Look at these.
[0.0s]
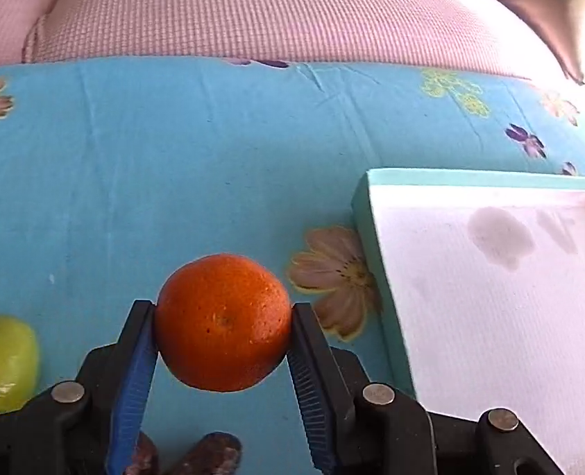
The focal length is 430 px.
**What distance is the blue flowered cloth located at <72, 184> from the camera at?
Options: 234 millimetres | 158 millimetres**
234 millimetres

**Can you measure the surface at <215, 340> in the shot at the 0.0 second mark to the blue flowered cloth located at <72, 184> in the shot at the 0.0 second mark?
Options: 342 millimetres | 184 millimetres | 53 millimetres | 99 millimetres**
184 millimetres

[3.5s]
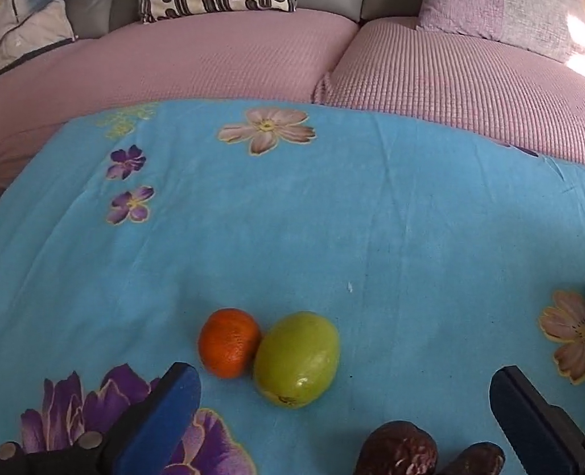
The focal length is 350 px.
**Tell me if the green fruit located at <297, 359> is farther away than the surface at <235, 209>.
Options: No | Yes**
No

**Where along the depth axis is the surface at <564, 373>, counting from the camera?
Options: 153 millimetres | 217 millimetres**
153 millimetres

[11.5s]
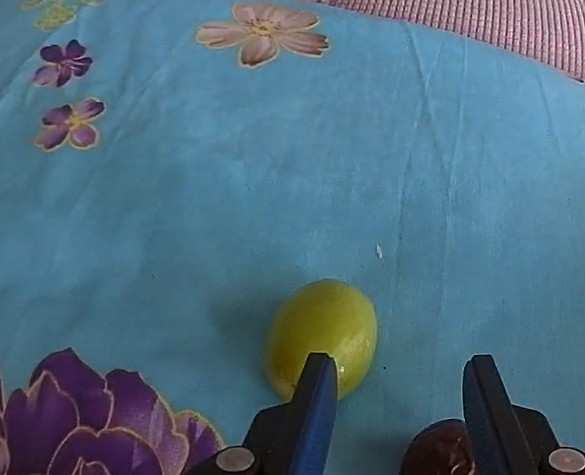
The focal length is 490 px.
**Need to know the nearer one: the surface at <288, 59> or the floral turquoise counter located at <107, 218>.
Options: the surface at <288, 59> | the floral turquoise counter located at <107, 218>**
the floral turquoise counter located at <107, 218>

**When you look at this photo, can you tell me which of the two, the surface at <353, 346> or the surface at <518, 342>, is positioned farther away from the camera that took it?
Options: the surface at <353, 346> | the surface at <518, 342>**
the surface at <518, 342>

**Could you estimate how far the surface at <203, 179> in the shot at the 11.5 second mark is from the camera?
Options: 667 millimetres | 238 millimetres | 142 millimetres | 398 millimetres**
238 millimetres

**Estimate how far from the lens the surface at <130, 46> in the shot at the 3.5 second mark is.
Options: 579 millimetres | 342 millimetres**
579 millimetres

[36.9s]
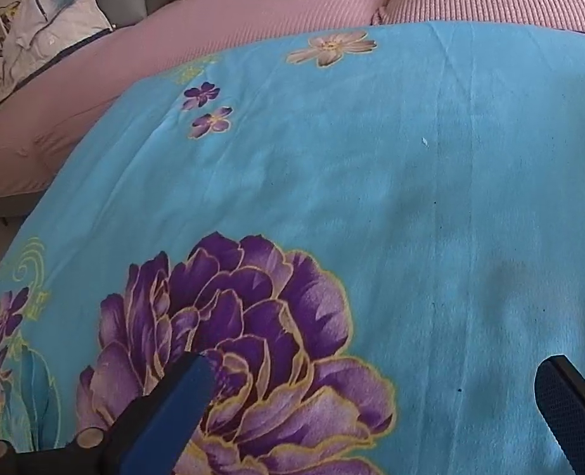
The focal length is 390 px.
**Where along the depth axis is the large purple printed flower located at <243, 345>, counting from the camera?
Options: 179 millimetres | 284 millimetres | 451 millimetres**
179 millimetres

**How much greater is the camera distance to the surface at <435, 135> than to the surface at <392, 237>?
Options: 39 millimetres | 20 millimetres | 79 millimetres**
39 millimetres

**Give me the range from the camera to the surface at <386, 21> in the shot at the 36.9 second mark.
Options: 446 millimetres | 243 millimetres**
446 millimetres

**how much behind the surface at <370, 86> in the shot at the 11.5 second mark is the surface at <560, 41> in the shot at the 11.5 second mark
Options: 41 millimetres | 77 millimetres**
77 millimetres

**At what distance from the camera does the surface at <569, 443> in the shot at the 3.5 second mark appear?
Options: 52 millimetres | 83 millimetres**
52 millimetres

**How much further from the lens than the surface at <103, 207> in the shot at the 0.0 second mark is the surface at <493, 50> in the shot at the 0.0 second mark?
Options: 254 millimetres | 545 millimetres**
254 millimetres

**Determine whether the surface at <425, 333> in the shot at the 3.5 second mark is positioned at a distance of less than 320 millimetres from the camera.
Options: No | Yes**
Yes

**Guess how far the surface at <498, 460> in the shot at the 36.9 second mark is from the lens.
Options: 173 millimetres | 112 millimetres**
112 millimetres

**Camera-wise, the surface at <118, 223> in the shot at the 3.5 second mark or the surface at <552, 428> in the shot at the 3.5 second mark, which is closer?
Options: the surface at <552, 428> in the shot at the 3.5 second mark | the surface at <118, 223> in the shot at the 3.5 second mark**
the surface at <552, 428> in the shot at the 3.5 second mark

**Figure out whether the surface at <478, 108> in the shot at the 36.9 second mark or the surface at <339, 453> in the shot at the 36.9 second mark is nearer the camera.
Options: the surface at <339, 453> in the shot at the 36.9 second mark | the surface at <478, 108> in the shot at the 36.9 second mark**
the surface at <339, 453> in the shot at the 36.9 second mark

